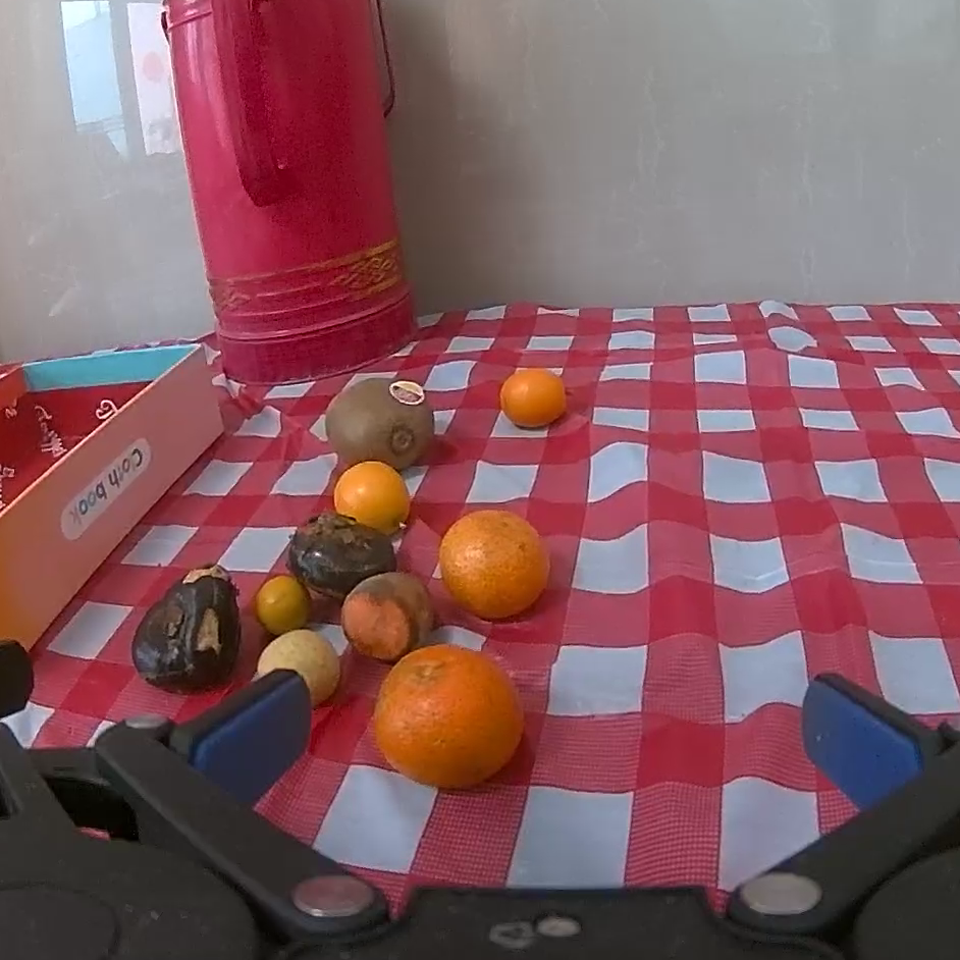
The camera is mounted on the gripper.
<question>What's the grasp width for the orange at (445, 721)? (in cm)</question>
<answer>4.2</answer>
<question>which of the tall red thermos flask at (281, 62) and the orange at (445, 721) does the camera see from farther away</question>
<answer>tall red thermos flask</answer>
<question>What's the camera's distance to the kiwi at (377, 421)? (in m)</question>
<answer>0.364</answer>
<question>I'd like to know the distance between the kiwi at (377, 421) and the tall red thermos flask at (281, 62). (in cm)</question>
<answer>25.5</answer>
